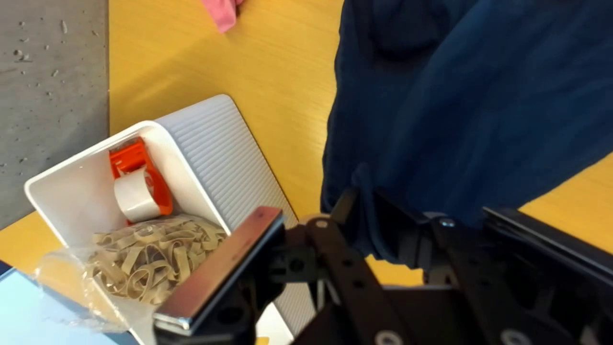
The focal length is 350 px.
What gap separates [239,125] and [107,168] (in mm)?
258

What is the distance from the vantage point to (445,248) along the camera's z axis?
0.104 meters

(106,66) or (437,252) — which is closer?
(437,252)

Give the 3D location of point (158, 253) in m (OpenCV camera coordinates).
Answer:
(-0.221, 0.119, 0.523)

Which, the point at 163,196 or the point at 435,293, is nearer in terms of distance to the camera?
the point at 435,293

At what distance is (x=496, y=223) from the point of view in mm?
123

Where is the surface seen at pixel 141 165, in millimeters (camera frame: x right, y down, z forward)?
(-291, -14, 614)

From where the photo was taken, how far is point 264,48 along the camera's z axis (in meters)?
0.477

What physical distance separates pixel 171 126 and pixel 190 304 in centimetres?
34.6

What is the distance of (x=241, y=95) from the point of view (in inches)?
20.48

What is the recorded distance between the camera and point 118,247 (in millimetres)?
507

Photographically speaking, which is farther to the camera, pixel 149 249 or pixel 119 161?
pixel 119 161

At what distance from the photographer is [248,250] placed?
0.349 feet

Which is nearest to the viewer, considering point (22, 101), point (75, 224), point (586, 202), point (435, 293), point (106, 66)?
point (435, 293)

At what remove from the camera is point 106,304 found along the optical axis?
503 millimetres

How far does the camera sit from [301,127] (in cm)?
51.1

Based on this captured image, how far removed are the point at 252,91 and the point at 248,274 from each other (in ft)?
1.450

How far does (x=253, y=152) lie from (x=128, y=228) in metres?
0.224

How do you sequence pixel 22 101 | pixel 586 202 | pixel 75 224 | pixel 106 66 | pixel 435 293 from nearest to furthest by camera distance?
1. pixel 435 293
2. pixel 586 202
3. pixel 22 101
4. pixel 75 224
5. pixel 106 66

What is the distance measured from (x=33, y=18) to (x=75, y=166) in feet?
0.682

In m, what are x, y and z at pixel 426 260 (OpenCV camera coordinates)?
(0.034, 0.025, 0.102)

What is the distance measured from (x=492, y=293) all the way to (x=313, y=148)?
17.39 inches

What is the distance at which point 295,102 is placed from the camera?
1.627ft
